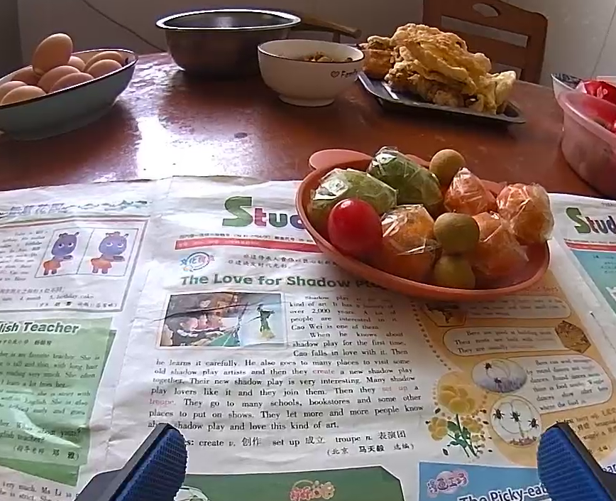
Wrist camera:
1. Point (100, 10): less than 2000 mm from camera? Answer yes or no.
yes
2. Could you estimate how far point (441, 362) is from the camera, in millimetres?
202
3. Relative to point (226, 280), how far back does point (51, 210) sit, in millimetres?
38
